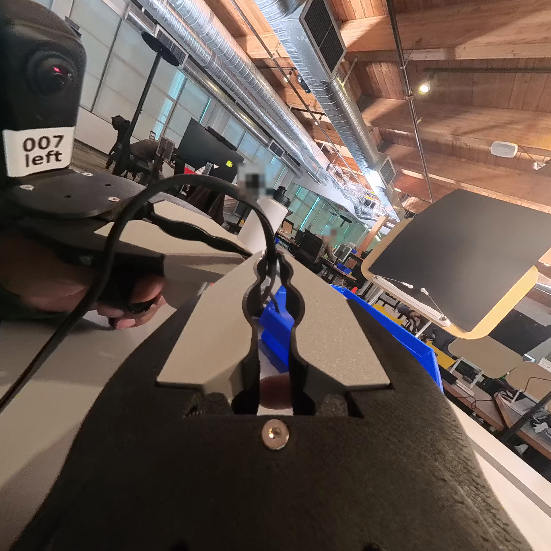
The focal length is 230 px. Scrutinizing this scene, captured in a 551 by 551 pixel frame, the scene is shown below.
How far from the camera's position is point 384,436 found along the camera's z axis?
1.99 inches

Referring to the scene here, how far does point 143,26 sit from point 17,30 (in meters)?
6.69

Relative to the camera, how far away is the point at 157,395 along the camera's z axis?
0.06 meters

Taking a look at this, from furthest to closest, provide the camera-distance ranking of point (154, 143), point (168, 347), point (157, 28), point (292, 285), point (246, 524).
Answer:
point (157, 28) > point (154, 143) > point (292, 285) > point (168, 347) > point (246, 524)

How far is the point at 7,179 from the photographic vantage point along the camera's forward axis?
133 millimetres

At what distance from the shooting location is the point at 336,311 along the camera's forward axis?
3.53 inches

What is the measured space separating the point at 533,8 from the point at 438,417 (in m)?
3.29

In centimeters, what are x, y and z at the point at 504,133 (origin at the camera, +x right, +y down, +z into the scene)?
(269.4, -166.7, 272.1)

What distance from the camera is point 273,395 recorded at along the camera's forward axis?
204mm

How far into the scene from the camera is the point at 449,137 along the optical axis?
3.12 m

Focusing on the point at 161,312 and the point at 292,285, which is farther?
the point at 161,312

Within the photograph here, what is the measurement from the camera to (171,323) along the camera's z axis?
0.08m

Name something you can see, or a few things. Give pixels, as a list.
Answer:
- blue bin [399, 331]
- cable [111, 246]

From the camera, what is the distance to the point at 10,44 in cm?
9.7

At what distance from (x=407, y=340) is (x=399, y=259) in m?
0.28

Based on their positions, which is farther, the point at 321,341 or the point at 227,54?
the point at 227,54

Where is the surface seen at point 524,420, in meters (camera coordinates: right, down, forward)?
(1.262, 0.734, 1.171)

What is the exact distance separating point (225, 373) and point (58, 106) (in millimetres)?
175
